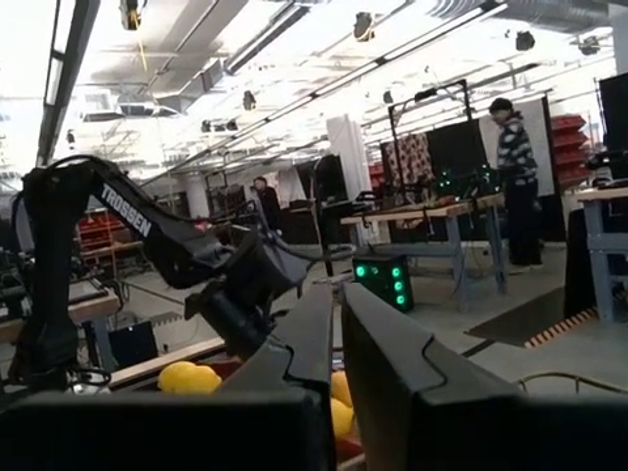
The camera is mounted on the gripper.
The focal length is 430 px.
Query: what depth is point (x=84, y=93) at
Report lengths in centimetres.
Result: 485.0 centimetres.
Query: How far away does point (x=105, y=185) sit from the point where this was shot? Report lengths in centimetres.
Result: 53.7 centimetres.
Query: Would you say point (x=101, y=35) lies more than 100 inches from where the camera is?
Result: Yes.
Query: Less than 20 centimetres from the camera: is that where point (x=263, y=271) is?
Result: No.
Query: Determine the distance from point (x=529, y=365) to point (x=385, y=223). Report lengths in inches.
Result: 73.4 inches.
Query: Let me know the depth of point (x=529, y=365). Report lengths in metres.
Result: 2.445 metres.
